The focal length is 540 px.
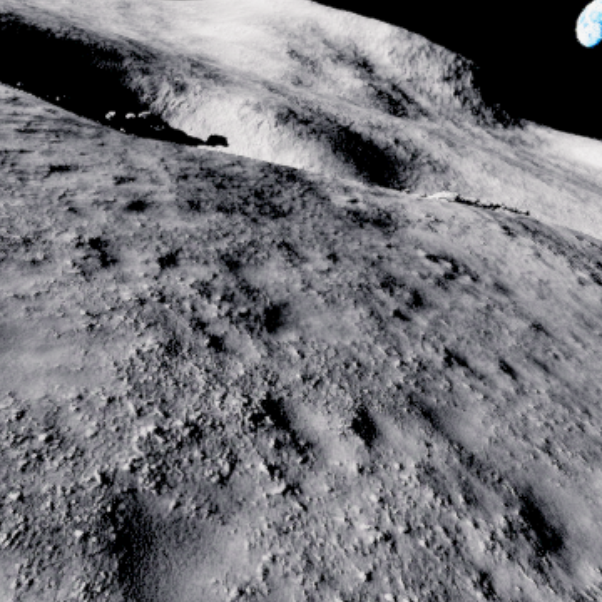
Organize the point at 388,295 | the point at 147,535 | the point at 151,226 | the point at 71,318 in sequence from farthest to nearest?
the point at 388,295 > the point at 151,226 > the point at 71,318 > the point at 147,535

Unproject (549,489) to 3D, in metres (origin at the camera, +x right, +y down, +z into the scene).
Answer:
(2.79, 2.10, 6.14)

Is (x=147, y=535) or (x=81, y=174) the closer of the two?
(x=147, y=535)

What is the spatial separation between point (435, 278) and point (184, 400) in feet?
28.3

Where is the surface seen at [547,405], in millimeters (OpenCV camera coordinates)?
(3744, 1575, 8240)

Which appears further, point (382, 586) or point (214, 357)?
point (214, 357)

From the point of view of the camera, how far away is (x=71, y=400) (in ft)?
15.4

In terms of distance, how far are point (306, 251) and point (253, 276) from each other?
2492 millimetres

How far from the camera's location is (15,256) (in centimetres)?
675

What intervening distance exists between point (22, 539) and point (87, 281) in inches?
158

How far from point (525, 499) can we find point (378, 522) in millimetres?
2060

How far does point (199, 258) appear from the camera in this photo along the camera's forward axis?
347 inches

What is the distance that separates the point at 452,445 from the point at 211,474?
3042mm

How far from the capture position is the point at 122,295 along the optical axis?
22.4 ft

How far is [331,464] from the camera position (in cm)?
518

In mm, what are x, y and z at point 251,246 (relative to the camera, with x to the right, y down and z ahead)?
(-946, -1053, 10212)

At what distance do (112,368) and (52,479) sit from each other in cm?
163

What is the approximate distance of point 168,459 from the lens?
449 cm

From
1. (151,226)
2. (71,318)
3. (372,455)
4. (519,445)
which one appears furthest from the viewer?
(151,226)

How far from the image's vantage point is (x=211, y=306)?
24.2ft

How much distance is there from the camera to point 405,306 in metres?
10.1

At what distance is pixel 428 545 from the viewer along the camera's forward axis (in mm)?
4647

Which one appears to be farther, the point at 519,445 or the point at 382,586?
the point at 519,445
